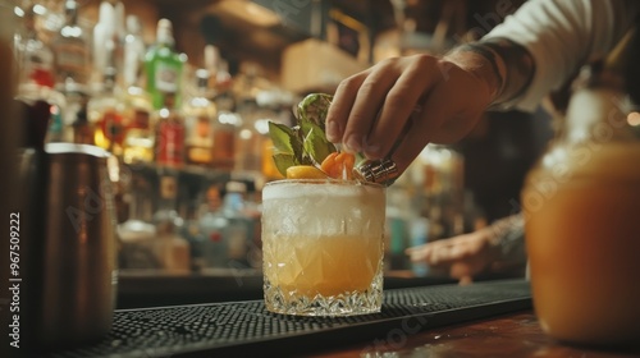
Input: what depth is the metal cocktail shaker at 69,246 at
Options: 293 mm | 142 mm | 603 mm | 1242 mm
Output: 603 mm
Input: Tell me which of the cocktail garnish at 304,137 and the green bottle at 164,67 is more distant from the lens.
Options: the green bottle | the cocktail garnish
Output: the green bottle
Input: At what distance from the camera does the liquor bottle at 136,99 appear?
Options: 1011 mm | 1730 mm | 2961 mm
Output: 1730 mm
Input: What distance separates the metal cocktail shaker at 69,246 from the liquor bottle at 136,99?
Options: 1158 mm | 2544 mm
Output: 1158 mm
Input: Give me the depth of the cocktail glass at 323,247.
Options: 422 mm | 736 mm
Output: 736 mm
